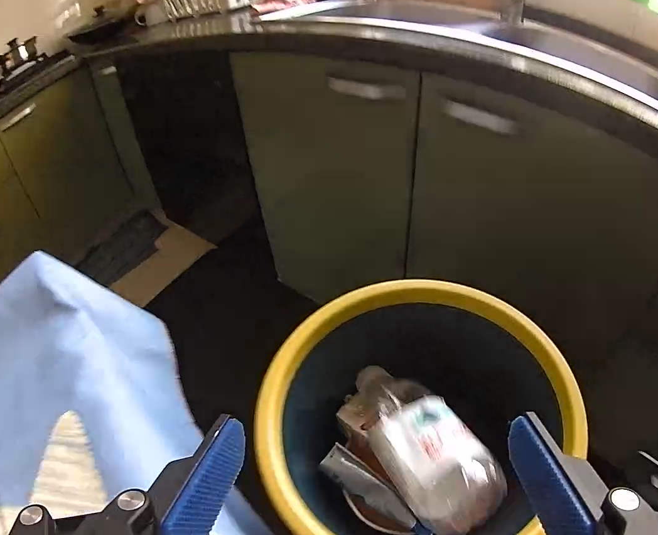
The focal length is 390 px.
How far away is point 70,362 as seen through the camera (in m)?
0.23

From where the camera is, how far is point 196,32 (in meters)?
0.69

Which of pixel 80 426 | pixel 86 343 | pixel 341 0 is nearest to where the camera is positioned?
pixel 80 426

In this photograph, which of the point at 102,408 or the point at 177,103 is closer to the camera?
the point at 102,408

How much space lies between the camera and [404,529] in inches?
11.11

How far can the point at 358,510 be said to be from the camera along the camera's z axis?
0.30 meters

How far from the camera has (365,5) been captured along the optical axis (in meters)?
0.77

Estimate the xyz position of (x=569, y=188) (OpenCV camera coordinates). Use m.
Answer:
(0.295, -0.109, 0.410)

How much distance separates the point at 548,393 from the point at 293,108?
1.942 feet

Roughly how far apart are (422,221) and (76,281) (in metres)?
0.51

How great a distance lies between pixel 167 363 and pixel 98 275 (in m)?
1.28

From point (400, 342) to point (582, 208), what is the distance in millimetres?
308

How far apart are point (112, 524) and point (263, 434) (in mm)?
187

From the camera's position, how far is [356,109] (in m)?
0.56

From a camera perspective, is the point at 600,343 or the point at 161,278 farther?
the point at 161,278

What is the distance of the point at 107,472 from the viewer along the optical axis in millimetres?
176

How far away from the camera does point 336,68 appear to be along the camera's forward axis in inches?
20.94

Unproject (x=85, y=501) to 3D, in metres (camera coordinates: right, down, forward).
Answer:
(-0.149, 0.128, 0.163)

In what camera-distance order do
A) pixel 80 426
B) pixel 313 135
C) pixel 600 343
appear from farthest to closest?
1. pixel 313 135
2. pixel 600 343
3. pixel 80 426

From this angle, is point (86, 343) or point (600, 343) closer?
point (86, 343)

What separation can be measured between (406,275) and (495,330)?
0.45 m

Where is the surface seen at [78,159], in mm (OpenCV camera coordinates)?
(-957, -442, 1212)

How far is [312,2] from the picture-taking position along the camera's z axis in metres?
0.79
